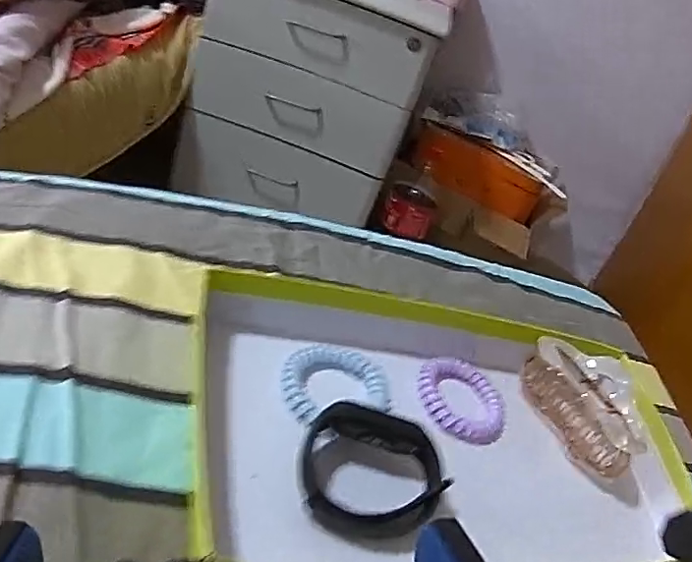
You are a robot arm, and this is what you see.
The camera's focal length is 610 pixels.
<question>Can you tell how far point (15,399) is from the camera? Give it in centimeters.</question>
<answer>Roughly 21.7 cm.</answer>
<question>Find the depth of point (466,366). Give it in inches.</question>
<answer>13.0 in, roughly.</answer>
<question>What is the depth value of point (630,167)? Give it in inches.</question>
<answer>The camera is 54.4 in from point (630,167).</answer>
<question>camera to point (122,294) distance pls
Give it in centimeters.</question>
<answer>Close to 28.7 cm.</answer>
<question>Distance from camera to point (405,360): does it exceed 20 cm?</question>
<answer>Yes.</answer>
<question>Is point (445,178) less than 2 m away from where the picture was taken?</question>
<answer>Yes.</answer>
